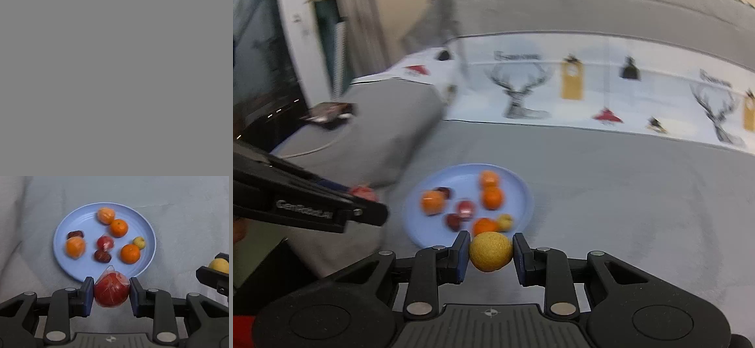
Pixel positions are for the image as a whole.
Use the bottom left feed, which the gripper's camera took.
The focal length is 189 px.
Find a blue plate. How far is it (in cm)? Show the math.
Position in the image: (65, 231)
Endpoints: (52, 245), (155, 236)
Span in the image = sqrt((155 - 52)**2 + (245 - 236)**2) = 103 px
Actual span ~ 19.8 cm
Depth = focal length * actual span / span in the image = 189 * 19.8 / 103 = 36.3 cm
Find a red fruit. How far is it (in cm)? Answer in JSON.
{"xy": [111, 290], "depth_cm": 13.0}
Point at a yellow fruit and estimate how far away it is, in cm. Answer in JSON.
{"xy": [220, 265], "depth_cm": 16.9}
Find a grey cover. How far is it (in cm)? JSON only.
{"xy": [193, 208], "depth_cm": 44.6}
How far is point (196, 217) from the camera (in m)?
0.427
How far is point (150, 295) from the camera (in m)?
0.103
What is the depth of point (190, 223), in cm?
41.4
